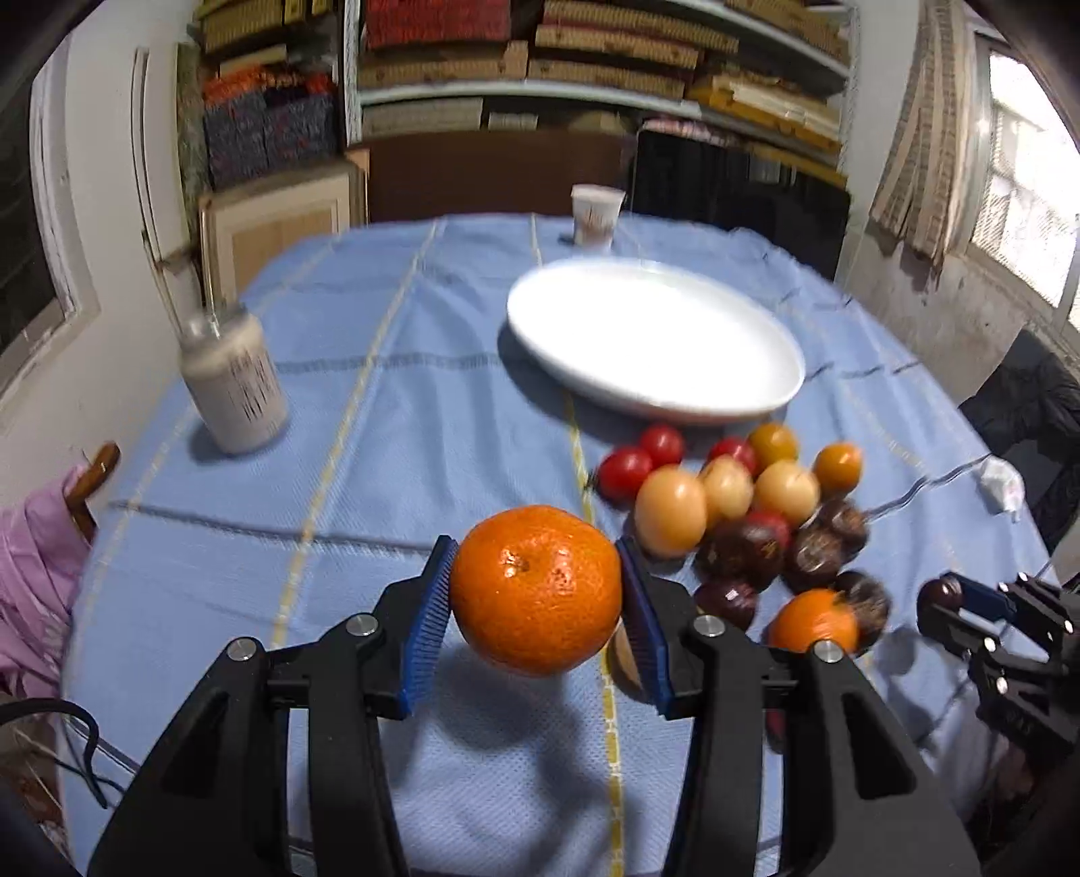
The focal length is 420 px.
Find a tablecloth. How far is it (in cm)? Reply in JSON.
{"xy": [406, 418], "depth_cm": 27.1}
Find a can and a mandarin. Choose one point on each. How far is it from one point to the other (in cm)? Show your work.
Can: at (233, 384), depth: about 20.4 cm
Mandarin: at (537, 589), depth: about 9.0 cm
Gap in the image plane: about 19.7 cm
Depth gap = 20.4 - 9.0 = 11.4 cm
Distance = sqrt(gap in the image plane^2 + depth gap^2) = sqrt(19.7^2 + 11.4^2) = 22.8 cm
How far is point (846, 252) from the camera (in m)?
1.306
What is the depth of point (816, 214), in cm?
118.5
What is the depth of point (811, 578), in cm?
17.7
